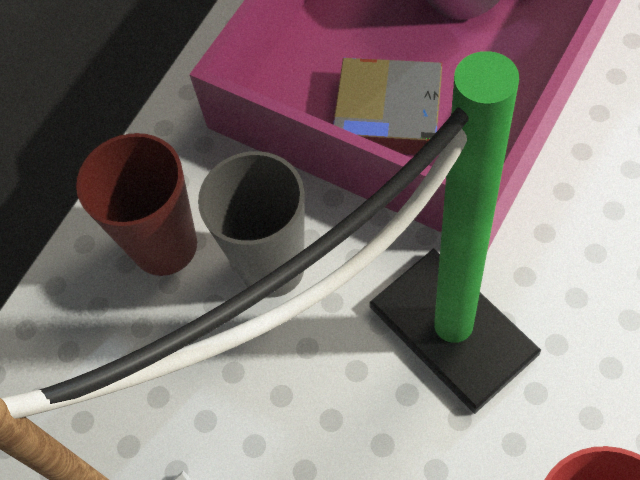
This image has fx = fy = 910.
Operator: How much distance lies between the cup at <255, 212> and the box at <389, 101>, point to point? Use cm. Roughly is fine. Tell me briefly.
Robot: I'd say 15 centimeters.
Operator: the camera and the box at <389, 101> more than 50 centimeters apart? (Y/N)
Robot: Y.
Operator: How much distance separates the camera from the surface at <183, 391>? Use cm. Roughly is fine. Tell me briefly.
Robot: It's 68 centimeters away.
